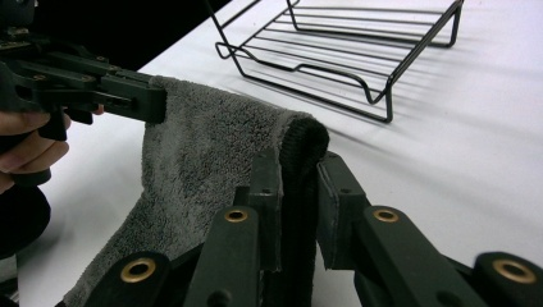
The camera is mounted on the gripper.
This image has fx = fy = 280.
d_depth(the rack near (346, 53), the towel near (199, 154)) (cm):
14.2
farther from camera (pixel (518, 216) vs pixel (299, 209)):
pixel (518, 216)
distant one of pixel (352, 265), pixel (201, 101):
pixel (201, 101)
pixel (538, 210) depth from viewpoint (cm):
15.0
